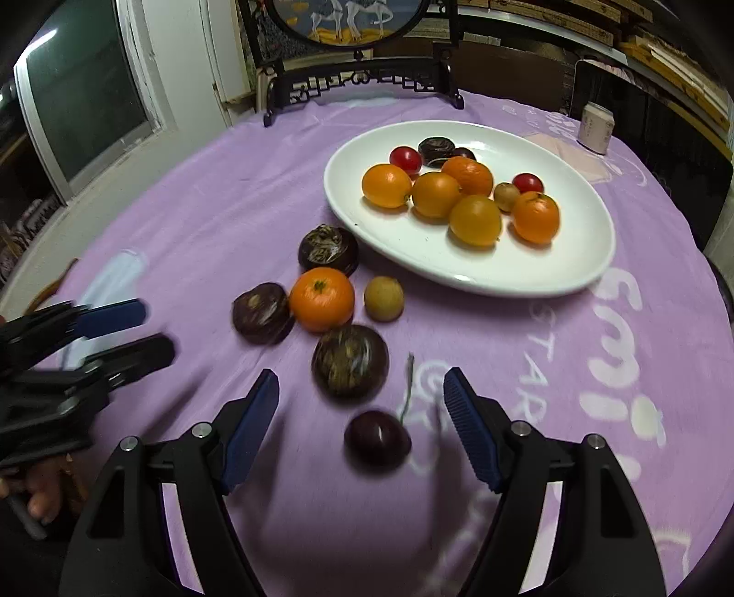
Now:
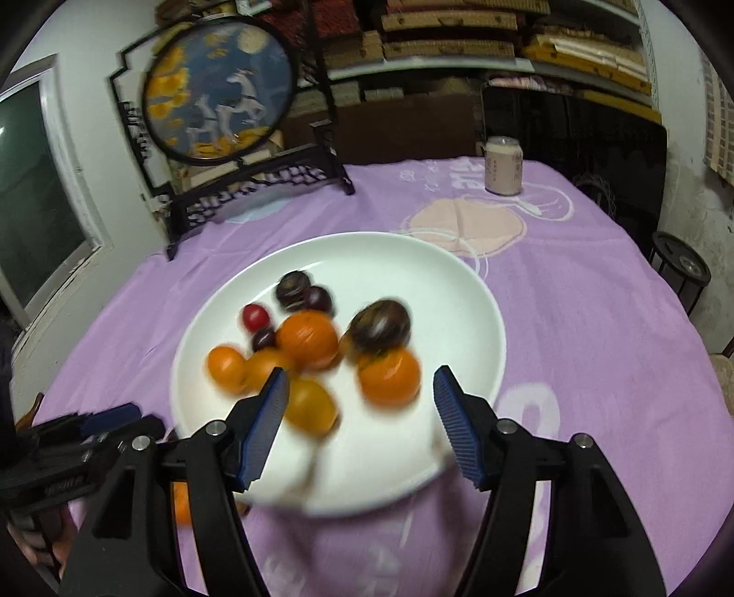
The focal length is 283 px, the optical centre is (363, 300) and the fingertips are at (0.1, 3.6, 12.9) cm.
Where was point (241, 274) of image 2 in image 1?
[383, 128]
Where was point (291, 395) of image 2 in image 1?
[466, 206]
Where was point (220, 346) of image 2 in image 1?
[383, 164]
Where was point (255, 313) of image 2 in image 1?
[409, 154]
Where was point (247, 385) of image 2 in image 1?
[408, 200]
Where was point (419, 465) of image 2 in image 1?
[562, 280]
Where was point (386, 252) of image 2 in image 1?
[513, 149]
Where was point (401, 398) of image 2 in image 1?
[542, 238]
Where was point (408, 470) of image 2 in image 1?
[555, 281]
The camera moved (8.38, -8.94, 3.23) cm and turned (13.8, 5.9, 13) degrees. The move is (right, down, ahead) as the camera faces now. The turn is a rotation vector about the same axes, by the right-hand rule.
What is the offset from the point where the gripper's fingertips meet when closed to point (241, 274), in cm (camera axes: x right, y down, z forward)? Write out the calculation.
Same point in image 1: (383, 128)
Lens distortion: too large to triangulate
Depth ≈ 27.2 cm
Right of the camera ≈ -12.6 cm
Down from the camera ≈ -2.7 cm
Offset = (right, down, depth) − fingertips = (-12.6, -2.7, 27.2) − (0.1, 3.6, 12.9) = (-12.7, -6.3, 14.3) cm
Would closing now pinch that exact spot? no
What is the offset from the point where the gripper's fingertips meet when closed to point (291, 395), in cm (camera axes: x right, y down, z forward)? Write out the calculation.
Same point in image 1: (466, 206)
Lens distortion: too large to triangulate
Depth ≈ 15.5 cm
Right of the camera ≈ -4.2 cm
Down from the camera ≈ 5.6 cm
Offset = (right, down, depth) − fingertips = (-4.2, 5.6, 15.5) − (0.1, 3.6, 12.9) = (-4.3, 2.0, 2.6) cm
Would closing now pinch that exact spot? no
